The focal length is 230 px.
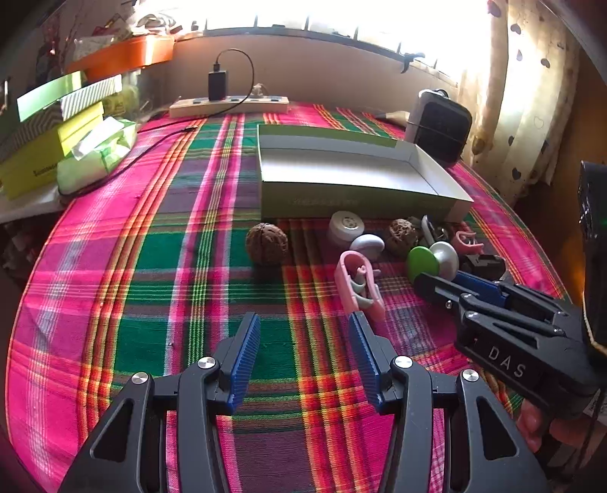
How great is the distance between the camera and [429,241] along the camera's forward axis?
0.585 ft

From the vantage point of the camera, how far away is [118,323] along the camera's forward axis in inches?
4.44

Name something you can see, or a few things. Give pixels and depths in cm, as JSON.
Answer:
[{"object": "pink clip", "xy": [358, 284], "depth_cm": 14.6}]

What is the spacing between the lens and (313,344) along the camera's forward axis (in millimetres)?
129

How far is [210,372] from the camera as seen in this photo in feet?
0.228

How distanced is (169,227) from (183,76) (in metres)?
0.576

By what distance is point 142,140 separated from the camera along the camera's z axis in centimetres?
28.3

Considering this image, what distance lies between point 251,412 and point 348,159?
0.295m

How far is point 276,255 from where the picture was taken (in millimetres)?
148

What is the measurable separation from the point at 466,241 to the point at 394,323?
0.449ft

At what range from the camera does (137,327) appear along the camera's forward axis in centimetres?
11.5

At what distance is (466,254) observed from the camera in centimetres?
19.4

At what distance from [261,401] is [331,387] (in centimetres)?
3.8

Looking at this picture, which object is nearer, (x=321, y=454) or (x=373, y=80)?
(x=321, y=454)

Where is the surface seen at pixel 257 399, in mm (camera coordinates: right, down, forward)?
(-24, 74, 104)

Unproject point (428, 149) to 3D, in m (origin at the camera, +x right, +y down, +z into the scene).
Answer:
(0.223, -0.193, 0.340)

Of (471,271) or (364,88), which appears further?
(364,88)

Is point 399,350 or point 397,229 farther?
point 397,229
